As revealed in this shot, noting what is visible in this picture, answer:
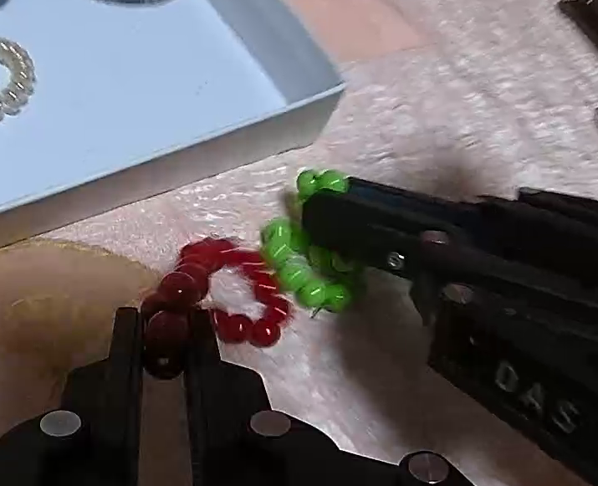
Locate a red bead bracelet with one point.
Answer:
(237, 294)

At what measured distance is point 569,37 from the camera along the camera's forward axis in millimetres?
376

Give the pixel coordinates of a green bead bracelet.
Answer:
[296, 264]

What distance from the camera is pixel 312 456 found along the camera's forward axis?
76 millimetres

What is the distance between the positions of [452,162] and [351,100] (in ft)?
0.182

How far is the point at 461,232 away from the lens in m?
0.141

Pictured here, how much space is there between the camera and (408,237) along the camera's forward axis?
139mm

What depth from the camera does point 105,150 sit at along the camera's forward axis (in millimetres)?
173

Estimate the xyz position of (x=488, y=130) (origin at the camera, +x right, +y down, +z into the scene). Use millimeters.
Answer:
(104, -56, 259)

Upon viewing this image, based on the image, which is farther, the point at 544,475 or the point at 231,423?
the point at 544,475

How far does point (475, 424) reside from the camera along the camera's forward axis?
17.7 cm

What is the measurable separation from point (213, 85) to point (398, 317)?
0.119 metres

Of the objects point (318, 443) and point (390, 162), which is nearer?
point (318, 443)

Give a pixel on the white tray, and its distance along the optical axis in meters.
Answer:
(304, 126), 0.191 meters

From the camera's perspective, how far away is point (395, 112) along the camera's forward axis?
23.6 centimetres

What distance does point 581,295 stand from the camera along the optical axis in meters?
0.105

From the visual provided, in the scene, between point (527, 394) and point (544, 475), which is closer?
point (527, 394)

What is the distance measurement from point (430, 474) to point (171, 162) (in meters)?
0.121

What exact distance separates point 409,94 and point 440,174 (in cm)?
4.7

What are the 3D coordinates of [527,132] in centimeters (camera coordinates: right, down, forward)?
(13.5, -5.9, 27.2)
